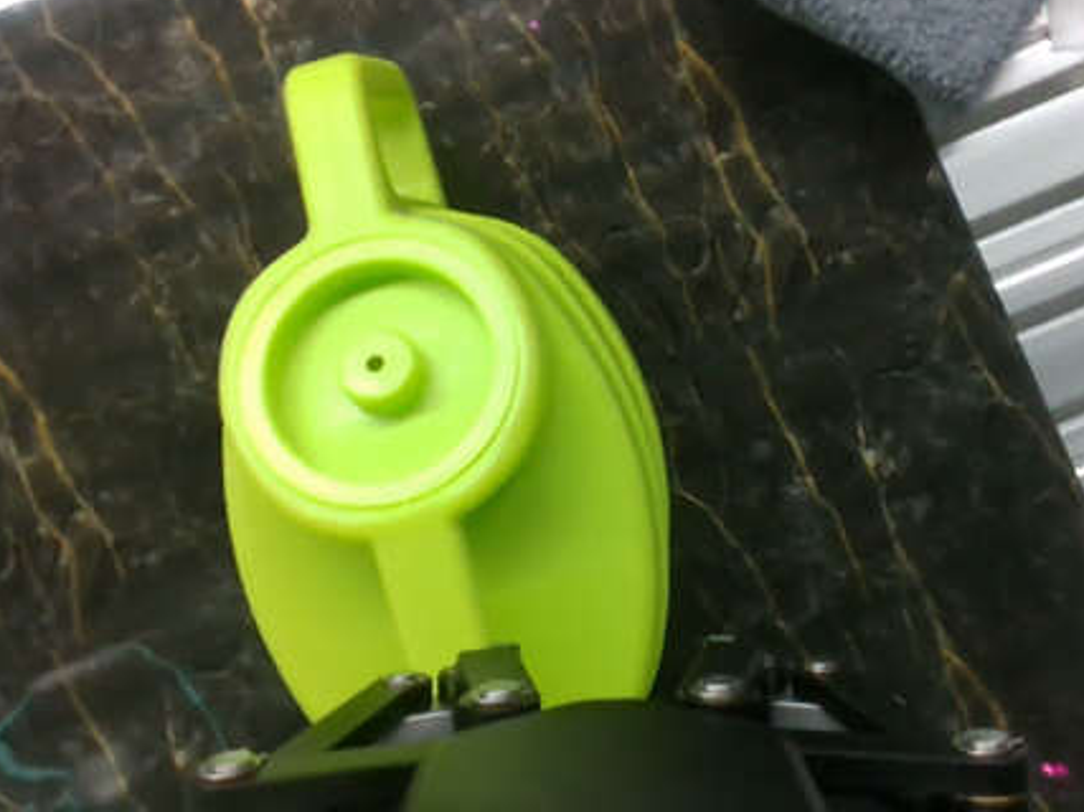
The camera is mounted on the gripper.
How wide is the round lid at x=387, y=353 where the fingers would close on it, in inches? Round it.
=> Something like 3 inches.
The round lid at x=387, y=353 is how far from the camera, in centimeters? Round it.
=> 28 centimeters, roughly.
